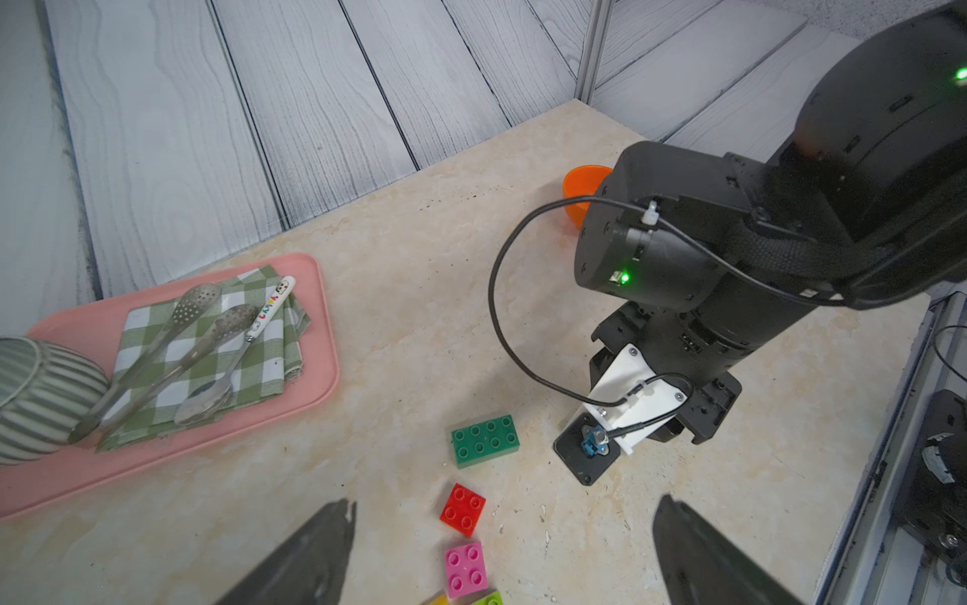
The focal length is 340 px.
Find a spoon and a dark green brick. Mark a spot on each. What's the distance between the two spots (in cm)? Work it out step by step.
Spoon: pixel (206, 400), depth ≈ 32.6 cm
Dark green brick: pixel (488, 439), depth ≈ 33.2 cm
Difference in the image plane ≈ 27.5 cm
Depth difference = 33.2 - 32.6 = 0.6 cm
Total distance = √(difference in the image plane² + depth difference²) = √(27.5² + 0.6²) = 27.5 cm
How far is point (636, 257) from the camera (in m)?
0.144
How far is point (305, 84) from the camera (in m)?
0.440
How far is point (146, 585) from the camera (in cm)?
26.9
